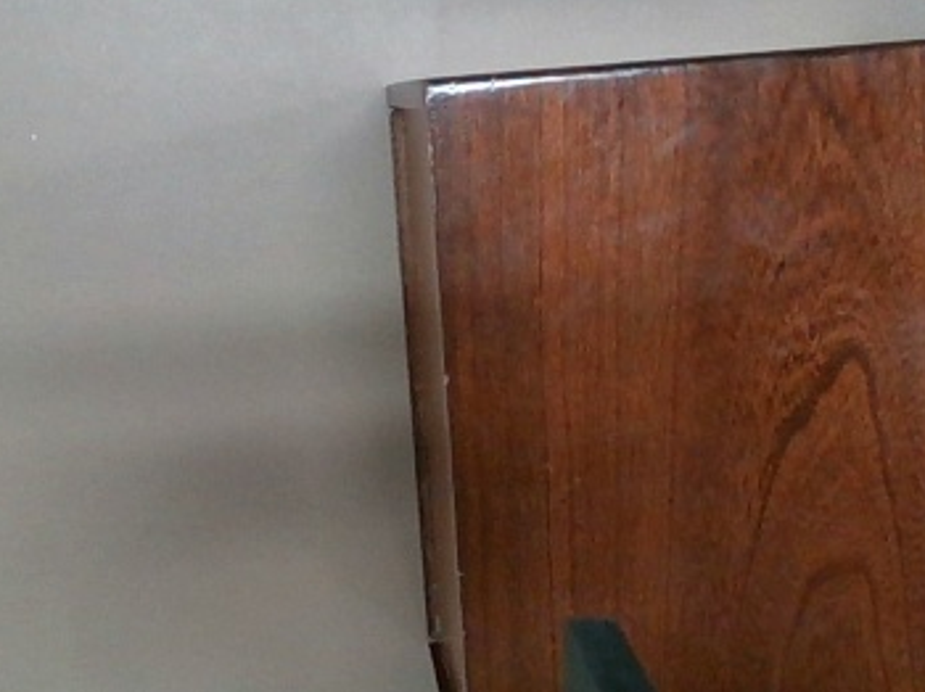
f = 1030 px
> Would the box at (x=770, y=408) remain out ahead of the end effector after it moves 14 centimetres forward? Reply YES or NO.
YES
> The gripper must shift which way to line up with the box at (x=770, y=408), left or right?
right
